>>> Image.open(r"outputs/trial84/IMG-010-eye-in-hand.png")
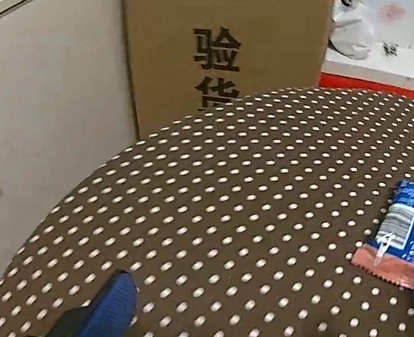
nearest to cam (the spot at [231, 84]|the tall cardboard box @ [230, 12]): The tall cardboard box @ [230, 12]
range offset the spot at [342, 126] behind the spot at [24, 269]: 9.2 centimeters
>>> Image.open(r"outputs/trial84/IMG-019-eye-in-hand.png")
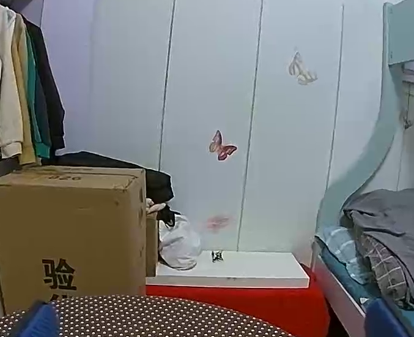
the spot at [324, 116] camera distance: 170.1 centimeters
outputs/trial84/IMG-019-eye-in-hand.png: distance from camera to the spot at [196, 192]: 174.3 centimeters
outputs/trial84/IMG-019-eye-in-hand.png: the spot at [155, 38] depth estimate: 163.4 centimeters
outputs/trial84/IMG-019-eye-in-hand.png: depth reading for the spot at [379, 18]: 163.1 centimeters
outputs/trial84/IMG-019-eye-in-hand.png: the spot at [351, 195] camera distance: 172.5 centimeters
